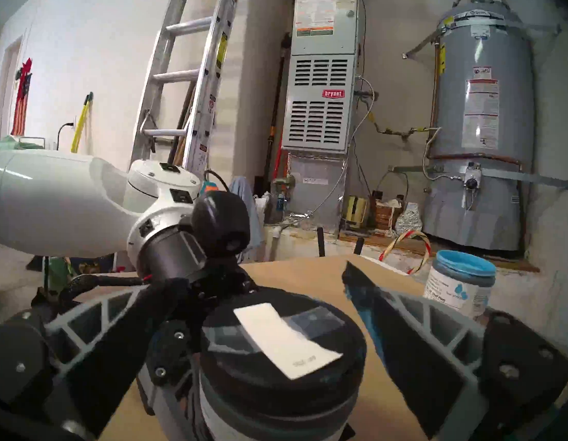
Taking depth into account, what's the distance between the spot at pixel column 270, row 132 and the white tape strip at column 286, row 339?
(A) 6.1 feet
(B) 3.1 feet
A
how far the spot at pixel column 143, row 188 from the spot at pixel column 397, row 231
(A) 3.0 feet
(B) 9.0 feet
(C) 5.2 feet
C
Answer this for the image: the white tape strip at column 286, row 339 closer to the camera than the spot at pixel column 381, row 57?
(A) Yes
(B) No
A
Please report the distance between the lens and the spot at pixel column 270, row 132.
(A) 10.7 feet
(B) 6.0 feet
B
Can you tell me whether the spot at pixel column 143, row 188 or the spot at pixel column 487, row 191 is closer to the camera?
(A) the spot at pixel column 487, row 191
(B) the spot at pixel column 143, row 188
B
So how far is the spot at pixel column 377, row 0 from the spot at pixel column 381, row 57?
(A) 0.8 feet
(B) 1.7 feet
B
